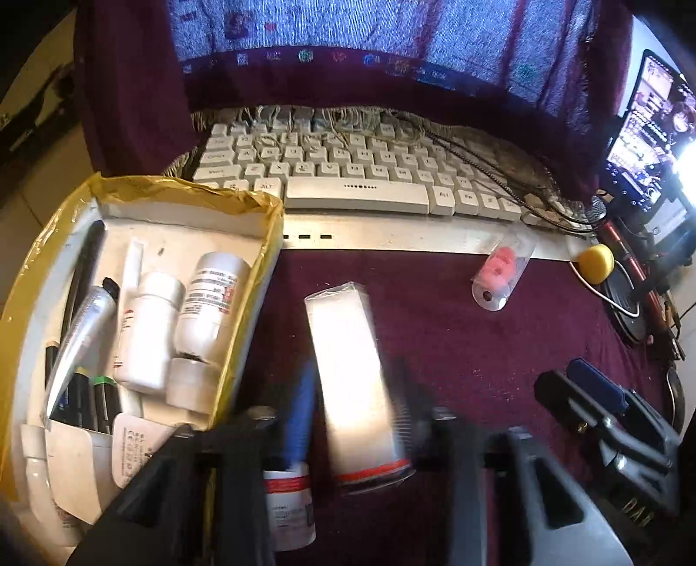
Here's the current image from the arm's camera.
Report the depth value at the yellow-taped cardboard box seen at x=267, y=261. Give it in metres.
About 0.133 m from the camera.
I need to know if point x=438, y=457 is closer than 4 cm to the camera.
no
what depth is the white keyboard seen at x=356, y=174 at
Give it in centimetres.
That's 18.4 cm.
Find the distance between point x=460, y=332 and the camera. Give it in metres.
About 0.158 m.
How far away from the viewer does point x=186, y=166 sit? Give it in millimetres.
Approximately 166 mm.
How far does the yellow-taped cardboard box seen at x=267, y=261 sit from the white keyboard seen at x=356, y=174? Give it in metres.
I'd say 0.100 m.
